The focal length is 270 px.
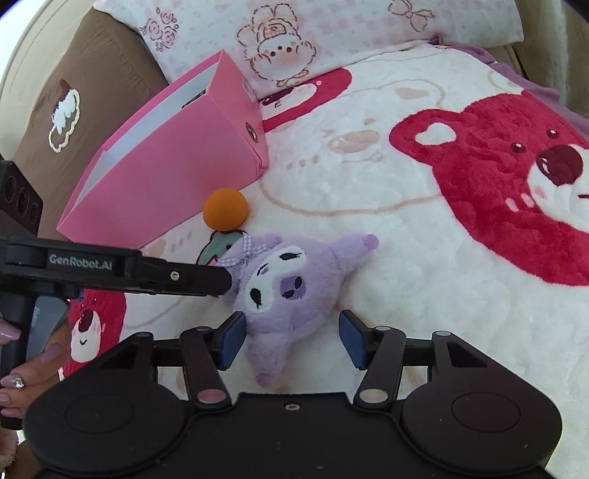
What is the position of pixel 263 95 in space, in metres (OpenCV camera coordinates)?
(-0.043, -0.248, 0.374)

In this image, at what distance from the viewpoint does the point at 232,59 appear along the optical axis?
32.2 centimetres

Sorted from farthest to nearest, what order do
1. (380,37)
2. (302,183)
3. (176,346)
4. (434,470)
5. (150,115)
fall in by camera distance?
(150,115), (380,37), (302,183), (176,346), (434,470)

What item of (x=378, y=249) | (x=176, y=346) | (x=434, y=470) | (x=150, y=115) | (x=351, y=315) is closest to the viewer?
(x=434, y=470)

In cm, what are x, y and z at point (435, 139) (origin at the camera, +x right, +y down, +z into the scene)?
(12.0, -9.7, 19.2)

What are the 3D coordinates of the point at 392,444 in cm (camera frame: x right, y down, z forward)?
(1.9, 3.6, 4.1)

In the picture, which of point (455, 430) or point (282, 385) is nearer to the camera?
point (455, 430)

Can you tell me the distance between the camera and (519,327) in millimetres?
103

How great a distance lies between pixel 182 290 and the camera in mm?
147

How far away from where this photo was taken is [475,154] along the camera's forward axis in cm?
16.5

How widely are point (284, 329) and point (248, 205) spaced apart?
6.44 inches

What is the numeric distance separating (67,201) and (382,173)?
61.7 centimetres

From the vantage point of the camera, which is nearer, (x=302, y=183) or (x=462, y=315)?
(x=462, y=315)

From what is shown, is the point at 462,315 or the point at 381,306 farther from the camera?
the point at 381,306

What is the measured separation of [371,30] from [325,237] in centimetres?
34.0

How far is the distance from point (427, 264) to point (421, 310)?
29 millimetres

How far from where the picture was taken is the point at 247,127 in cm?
25.5

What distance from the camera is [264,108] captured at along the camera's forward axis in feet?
1.195

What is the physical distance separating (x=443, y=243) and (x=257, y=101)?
0.357m

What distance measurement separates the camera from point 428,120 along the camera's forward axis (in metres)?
0.206

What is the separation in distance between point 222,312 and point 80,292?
0.110 m

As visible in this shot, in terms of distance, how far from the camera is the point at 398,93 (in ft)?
0.805

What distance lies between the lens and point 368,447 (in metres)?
0.041
